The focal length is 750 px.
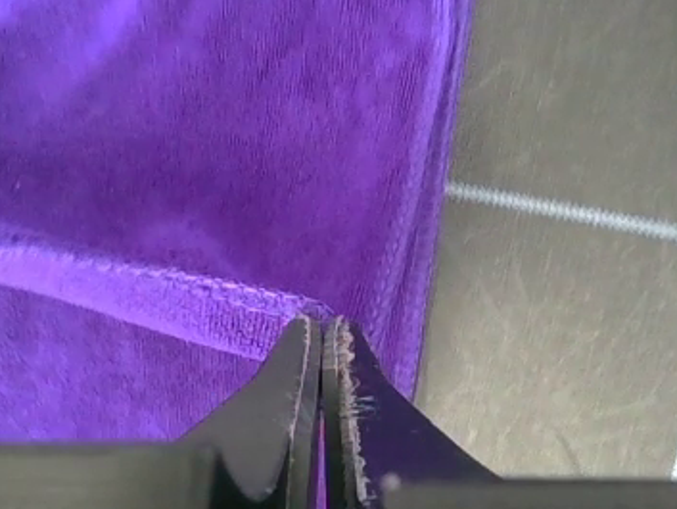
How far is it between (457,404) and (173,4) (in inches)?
5.81

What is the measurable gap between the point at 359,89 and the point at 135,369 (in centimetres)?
11.0

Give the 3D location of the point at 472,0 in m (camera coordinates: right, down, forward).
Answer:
(0.038, -0.071, 0.211)

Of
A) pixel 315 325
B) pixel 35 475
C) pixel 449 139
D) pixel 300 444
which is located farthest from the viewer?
pixel 449 139

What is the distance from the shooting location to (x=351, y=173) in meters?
0.220

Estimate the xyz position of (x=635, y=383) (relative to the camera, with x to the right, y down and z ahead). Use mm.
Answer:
(85, 37, 215)

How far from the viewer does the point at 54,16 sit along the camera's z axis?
231 mm

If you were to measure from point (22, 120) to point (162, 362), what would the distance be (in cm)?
8.9

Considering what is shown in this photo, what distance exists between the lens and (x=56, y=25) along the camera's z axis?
9.11 inches

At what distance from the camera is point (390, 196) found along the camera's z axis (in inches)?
8.58

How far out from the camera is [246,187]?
0.226 m

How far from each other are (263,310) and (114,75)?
0.364 ft

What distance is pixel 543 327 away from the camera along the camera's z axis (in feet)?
0.718

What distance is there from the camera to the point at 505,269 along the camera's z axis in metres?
0.219

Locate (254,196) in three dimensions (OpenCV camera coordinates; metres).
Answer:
(-0.025, -0.017, 0.226)

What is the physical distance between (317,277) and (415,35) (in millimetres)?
75

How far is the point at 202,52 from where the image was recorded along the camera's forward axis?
0.737ft

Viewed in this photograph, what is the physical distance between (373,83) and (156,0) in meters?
0.071

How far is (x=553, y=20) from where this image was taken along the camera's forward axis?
208 mm

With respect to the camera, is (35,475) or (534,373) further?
(534,373)

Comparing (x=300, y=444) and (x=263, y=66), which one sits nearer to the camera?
(x=300, y=444)

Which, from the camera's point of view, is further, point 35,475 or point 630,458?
point 630,458

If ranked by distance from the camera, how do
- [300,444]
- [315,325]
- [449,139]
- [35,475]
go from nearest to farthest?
[35,475], [300,444], [315,325], [449,139]
